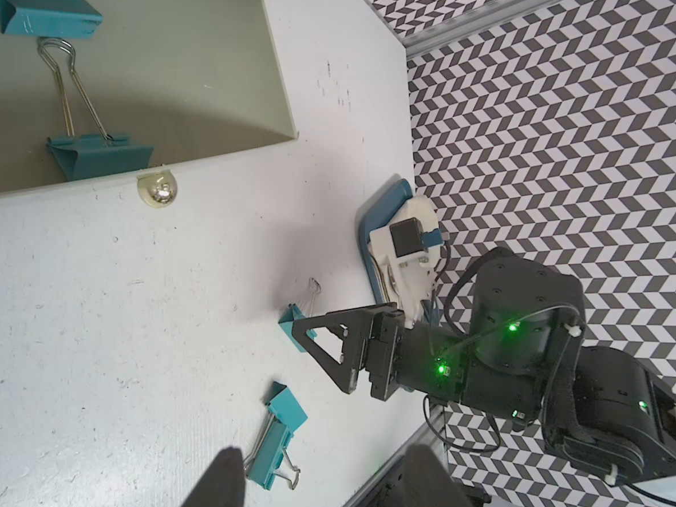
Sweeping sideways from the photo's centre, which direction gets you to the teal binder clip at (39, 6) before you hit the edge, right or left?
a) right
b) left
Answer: b
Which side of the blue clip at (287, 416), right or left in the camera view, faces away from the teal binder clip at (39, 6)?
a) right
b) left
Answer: a
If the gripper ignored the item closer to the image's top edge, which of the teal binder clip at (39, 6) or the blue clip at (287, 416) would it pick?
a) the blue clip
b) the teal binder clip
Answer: a
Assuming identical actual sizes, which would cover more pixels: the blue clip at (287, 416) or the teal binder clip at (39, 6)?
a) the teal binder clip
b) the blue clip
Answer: a
